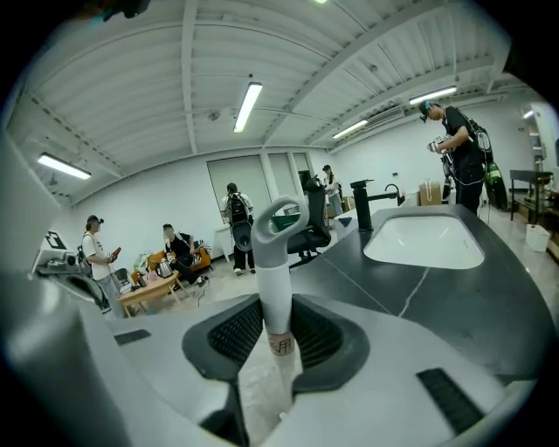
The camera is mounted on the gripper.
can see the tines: 0.
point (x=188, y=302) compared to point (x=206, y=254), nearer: Point (x=188, y=302).
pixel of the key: Not in frame.
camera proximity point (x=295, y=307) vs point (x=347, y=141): Point (x=295, y=307).
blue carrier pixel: No blue carrier in this image.
